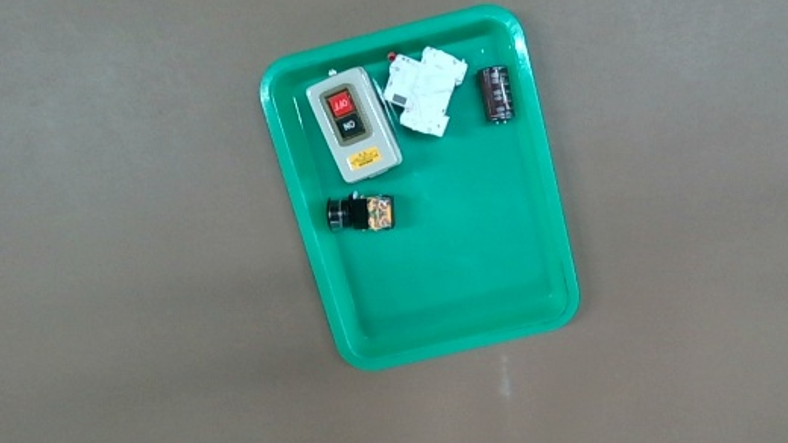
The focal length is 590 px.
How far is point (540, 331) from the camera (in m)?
0.627
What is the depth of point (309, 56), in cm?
56.8
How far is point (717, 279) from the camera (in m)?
0.636
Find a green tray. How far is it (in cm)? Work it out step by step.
Position in the image: (472, 270)
Opposite edges: (383, 31), (463, 349)
Size in the image = √((463 - 383)² + (349 - 31)²) = 328 px
Actual size ≈ 33.2 cm
Depth = focal length · actual size / size in the image = 590 · 33.2 / 328 = 59.7 cm
